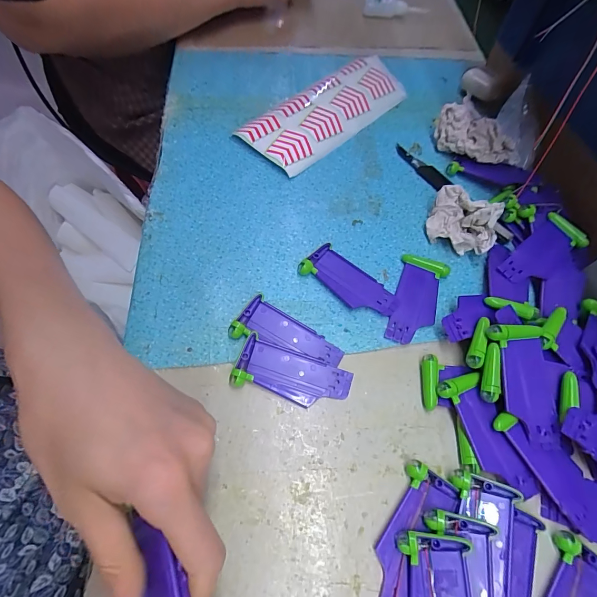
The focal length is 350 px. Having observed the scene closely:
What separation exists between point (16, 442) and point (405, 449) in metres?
0.35

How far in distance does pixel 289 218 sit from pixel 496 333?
212mm

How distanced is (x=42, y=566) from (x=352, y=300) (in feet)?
1.16

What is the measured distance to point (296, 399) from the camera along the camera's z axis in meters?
0.28

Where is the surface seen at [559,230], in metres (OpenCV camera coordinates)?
(0.249, -0.065, 0.338)

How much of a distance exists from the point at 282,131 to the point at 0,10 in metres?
0.31

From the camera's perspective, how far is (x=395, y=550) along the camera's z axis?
23.2 cm

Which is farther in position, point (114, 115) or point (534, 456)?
point (114, 115)

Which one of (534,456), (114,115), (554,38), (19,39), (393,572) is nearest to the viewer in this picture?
(393,572)

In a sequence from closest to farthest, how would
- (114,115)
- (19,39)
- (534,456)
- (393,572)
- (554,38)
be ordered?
(393,572), (534,456), (554,38), (19,39), (114,115)

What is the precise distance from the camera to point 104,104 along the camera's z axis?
0.54 metres

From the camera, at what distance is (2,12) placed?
0.36 m

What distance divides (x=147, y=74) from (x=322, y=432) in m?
0.55

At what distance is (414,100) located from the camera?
0.46 m

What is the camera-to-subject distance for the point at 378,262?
0.34 m

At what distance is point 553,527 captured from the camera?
244 mm

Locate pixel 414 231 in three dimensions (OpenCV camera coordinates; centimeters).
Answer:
(11.8, -6.9, 36.2)

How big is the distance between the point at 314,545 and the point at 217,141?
0.39 m

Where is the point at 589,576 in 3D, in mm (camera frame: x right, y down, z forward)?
(190, 181, 231)

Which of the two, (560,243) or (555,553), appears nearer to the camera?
(555,553)

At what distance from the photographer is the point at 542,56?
0.35m

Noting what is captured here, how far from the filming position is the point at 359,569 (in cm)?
22.9
